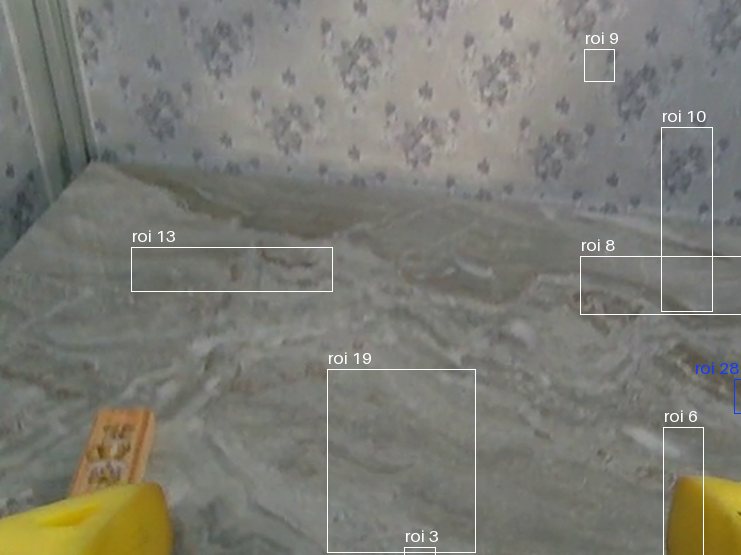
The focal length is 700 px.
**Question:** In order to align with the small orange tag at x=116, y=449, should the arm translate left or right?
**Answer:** Left.

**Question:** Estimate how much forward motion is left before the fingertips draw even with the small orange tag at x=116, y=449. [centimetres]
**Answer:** 20.5 centimeters.

